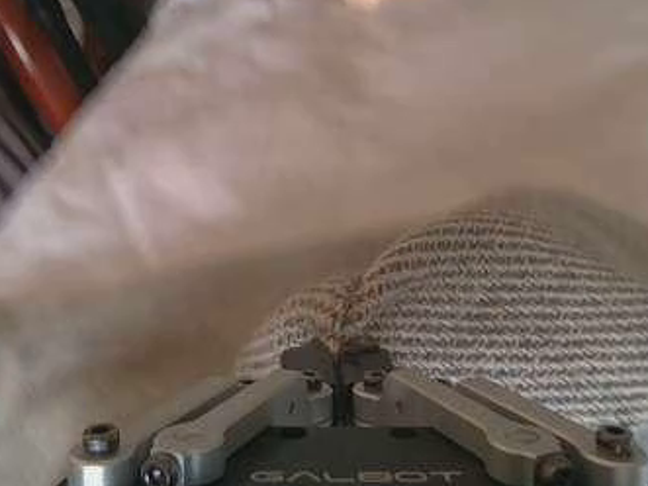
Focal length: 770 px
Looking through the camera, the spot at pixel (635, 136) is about 56.1 cm away.
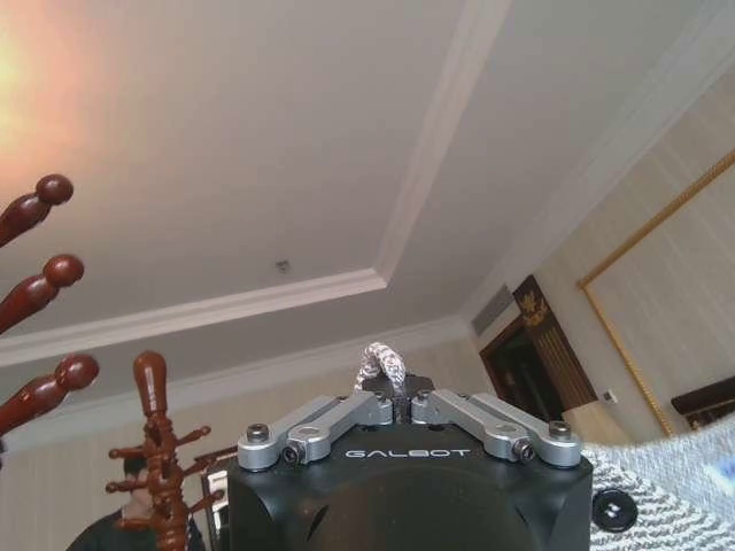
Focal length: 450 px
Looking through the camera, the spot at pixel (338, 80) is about 173.7 cm away.
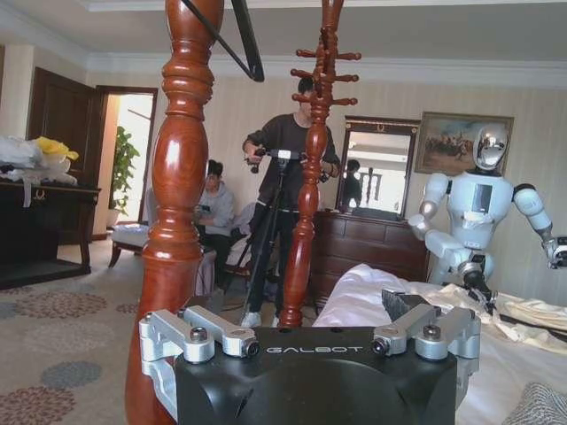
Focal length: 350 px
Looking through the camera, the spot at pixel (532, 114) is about 325.6 cm away.
